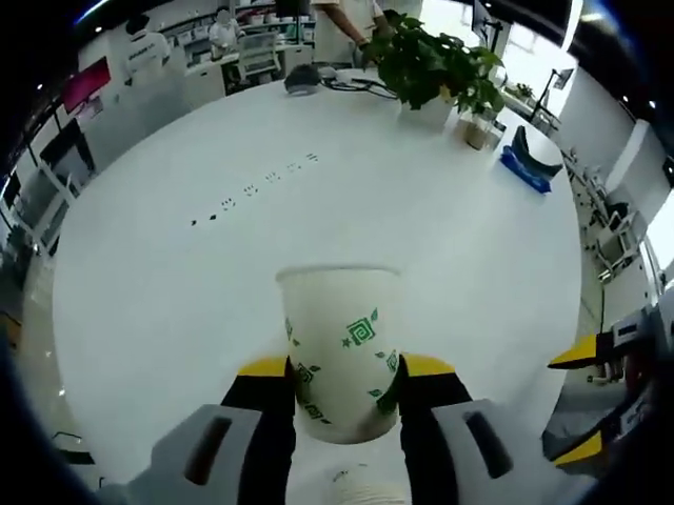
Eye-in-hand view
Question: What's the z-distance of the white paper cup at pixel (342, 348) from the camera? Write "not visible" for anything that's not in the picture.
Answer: 8.0 cm

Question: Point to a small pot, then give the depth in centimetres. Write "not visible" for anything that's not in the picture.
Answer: (479, 129), 45.0 cm

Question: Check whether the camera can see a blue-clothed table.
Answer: nope

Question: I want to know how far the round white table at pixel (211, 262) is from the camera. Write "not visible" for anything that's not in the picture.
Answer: 26.2 cm

